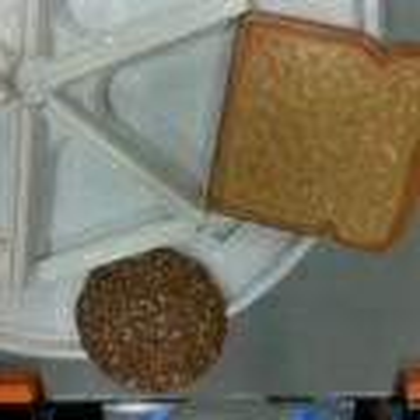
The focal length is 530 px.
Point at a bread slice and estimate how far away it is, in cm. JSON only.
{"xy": [316, 131], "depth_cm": 20.6}
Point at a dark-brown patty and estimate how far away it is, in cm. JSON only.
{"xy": [152, 316], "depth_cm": 25.4}
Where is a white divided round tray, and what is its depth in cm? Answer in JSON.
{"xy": [131, 96], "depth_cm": 22.2}
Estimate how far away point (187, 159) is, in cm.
23.1
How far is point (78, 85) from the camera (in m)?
0.21
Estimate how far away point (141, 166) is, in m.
0.21
